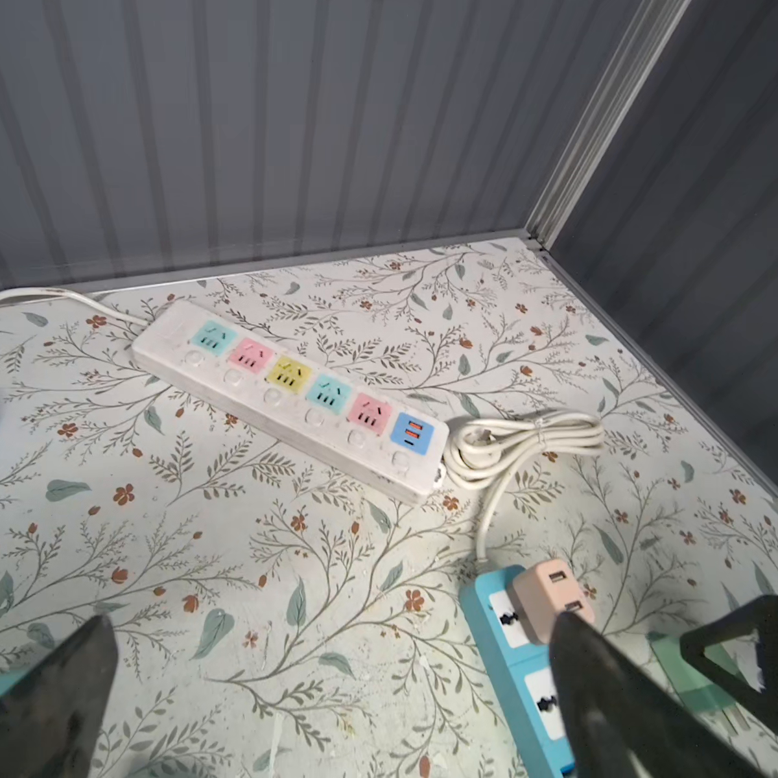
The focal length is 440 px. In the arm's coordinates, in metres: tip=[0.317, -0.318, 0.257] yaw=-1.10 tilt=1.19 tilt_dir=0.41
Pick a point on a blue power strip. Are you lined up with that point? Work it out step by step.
Blue power strip: at (519, 671)
Going straight down, the gripper lands at: (272, 744)
Offset right in the picture ≈ 0.161 m
Offset up in the picture ≈ 0.034 m
Picture right, in the arm's axes = (cos(yaw), sin(yaw)) = (cos(-1.10), sin(-1.10)) = (0.454, -0.891)
Picture up, in the arm's axes = (-sin(yaw), cos(yaw)) = (0.891, 0.454)
Move = offset right × picture right + offset up × picture up = 0.161 × (0.454, -0.891) + 0.034 × (0.891, 0.454) = (0.103, -0.128) m
Goal = tip + move = (0.317, -0.318) + (0.103, -0.128) = (0.420, -0.446) m
Length of the move = √(0.103² + (-0.128)²) = 0.164 m
Lined up (within 0.02 m)? 0.164 ≥ 0.02, so no
